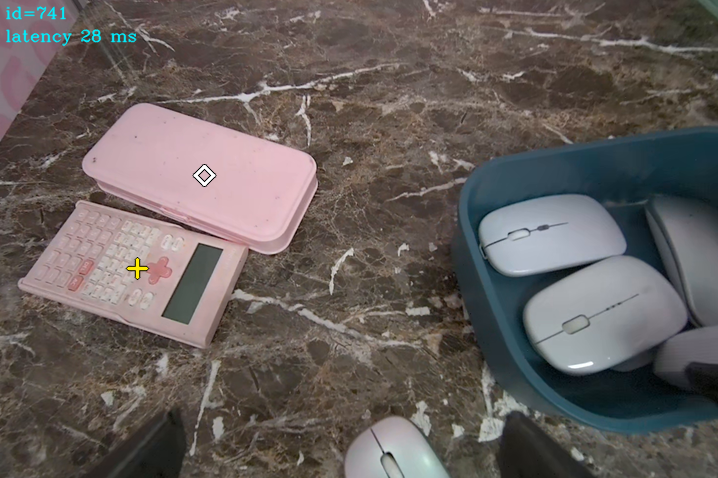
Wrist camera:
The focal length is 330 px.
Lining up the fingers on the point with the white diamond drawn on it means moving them 11.4 cm to the left and 0.8 cm up.
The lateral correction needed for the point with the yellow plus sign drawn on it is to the left.
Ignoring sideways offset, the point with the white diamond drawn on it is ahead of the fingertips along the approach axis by 21.2 cm.
